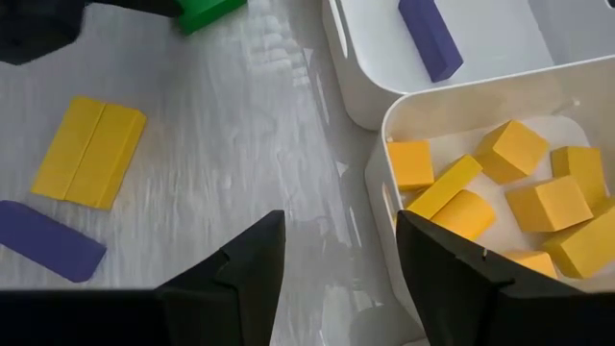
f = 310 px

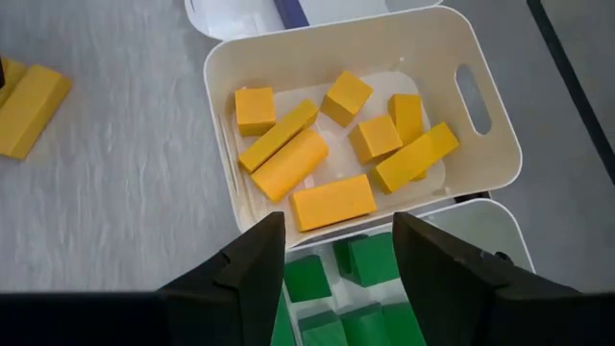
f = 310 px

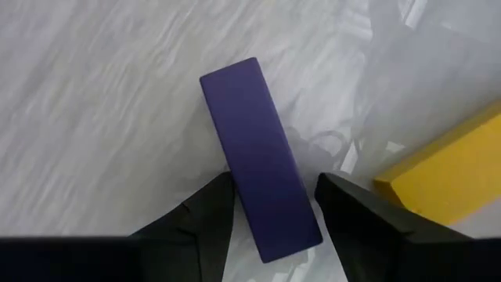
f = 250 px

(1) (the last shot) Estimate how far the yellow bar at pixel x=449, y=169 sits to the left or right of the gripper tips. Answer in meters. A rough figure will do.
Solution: 0.06m right.
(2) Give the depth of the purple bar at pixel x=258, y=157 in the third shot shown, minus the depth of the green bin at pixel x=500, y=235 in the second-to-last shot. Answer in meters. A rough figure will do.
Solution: -0.12m.
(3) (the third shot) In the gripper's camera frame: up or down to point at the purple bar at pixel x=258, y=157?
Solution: Up.
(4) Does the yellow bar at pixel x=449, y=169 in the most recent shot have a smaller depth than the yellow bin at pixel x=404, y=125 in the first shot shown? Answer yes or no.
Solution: Yes.
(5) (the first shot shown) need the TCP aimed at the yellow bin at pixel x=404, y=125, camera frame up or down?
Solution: Up.
